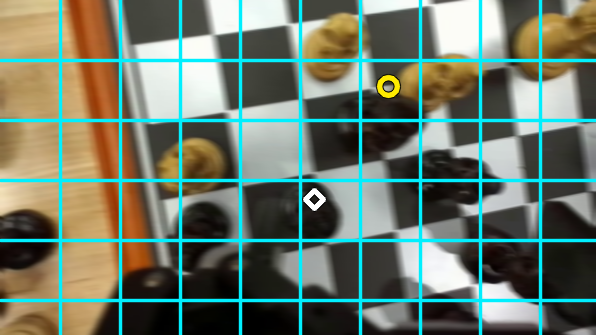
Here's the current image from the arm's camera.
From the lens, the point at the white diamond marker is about 219 millimeters away.
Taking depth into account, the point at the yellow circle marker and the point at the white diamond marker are 77 millimeters apart.
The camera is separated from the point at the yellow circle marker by 247 millimeters.
